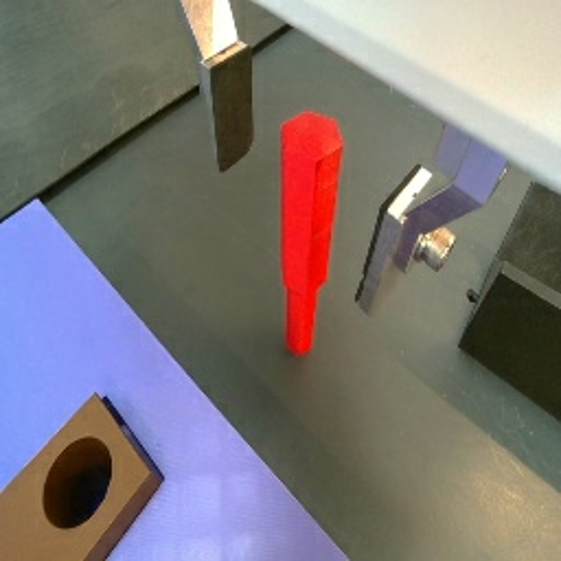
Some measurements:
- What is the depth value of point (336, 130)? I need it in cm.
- About 11.8 cm.
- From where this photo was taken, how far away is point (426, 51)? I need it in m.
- Estimated at 0.062 m.
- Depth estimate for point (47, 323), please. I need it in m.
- Somewhere near 0.136 m.
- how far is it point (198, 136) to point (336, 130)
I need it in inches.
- roughly 7.9 in
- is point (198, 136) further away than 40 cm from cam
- No.
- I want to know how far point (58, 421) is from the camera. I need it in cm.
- Point (58, 421) sits about 11.6 cm away.
